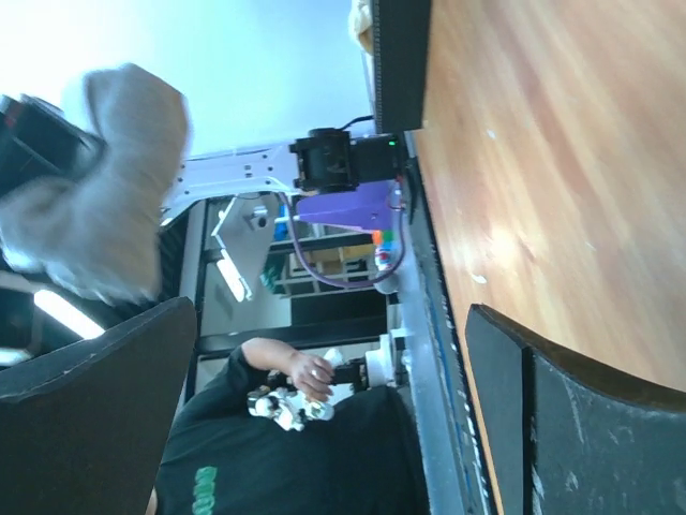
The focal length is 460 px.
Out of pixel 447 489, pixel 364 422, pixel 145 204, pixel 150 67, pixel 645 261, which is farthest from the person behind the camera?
pixel 364 422

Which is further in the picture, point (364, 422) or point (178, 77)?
point (364, 422)

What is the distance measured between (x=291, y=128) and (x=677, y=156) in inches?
36.60

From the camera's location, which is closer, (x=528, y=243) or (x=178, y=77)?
(x=528, y=243)

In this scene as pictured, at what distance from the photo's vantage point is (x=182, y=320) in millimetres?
139

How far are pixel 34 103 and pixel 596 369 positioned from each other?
0.279 meters

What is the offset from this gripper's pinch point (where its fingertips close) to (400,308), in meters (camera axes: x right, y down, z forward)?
(0.136, 0.099, 0.898)

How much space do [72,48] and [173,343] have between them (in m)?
0.866

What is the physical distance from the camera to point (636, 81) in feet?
0.401

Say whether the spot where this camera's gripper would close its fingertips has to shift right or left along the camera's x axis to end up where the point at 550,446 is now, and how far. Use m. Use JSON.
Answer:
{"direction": "right", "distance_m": 0.044}

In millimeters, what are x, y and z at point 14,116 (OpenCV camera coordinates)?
(-173, -74, 240)

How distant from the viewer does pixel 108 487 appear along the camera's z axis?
0.097 metres

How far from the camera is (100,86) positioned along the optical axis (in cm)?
21.3

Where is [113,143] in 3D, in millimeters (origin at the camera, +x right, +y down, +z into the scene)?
(-105, -52, 211)

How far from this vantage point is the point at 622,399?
68 mm

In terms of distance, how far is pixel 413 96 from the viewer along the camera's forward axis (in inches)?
17.42

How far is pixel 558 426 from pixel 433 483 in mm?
747

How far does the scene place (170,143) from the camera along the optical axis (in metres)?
0.222

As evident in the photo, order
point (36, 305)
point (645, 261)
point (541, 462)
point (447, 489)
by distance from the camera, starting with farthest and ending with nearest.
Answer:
point (447, 489) > point (36, 305) > point (645, 261) > point (541, 462)

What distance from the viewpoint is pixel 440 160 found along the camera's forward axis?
15.96 inches

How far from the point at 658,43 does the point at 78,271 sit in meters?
0.222

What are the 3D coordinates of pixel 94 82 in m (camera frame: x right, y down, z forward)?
(-0.119, -0.084, 0.219)

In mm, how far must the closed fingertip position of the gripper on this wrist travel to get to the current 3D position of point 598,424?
91

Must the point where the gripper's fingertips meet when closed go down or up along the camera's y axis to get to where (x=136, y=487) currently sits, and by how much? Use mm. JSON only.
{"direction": "down", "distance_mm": 38}

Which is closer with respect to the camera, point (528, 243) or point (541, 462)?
point (541, 462)

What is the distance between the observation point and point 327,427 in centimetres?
102.4

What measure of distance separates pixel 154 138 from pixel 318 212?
0.691 meters
